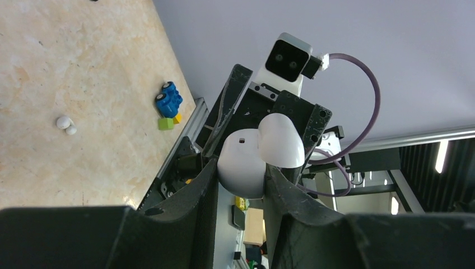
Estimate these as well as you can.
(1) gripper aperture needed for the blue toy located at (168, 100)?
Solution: Approximately 2.4 in.
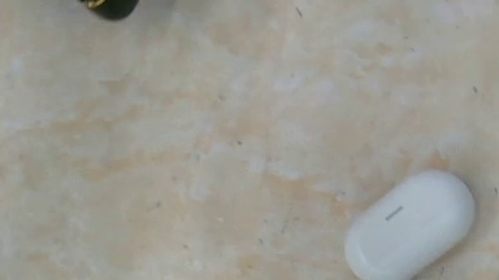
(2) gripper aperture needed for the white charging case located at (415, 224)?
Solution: Approximately 1.5 in.
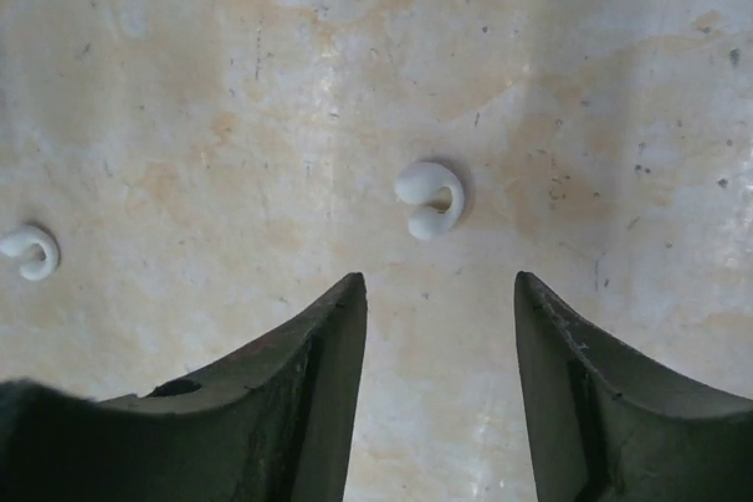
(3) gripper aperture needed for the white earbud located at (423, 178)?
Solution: Approximately 0.7 in.
